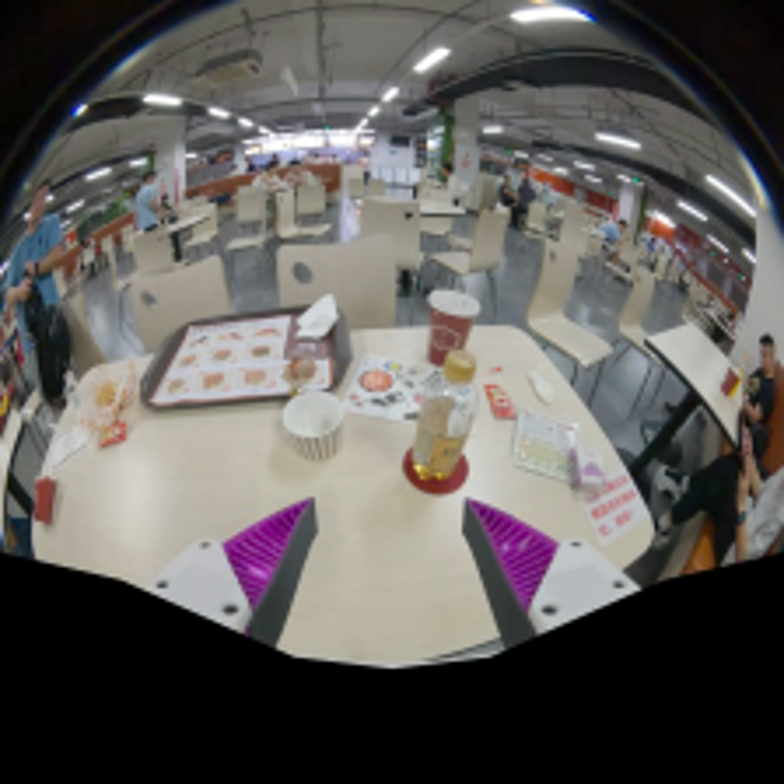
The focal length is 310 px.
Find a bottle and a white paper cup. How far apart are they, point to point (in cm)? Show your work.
Bottle: pixel (449, 404), depth ≈ 29.5 cm
White paper cup: pixel (313, 421), depth ≈ 40.3 cm
Offset across the image ≈ 16.6 cm
Depth offset = 40.3 - 29.5 = 10.8 cm
Total distance = sqrt(offset across the image^2 + depth offset^2) = sqrt(16.6^2 + 10.8^2) = 19.8 cm
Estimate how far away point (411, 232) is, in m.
1.612
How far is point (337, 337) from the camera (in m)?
0.563
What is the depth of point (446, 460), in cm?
34.9
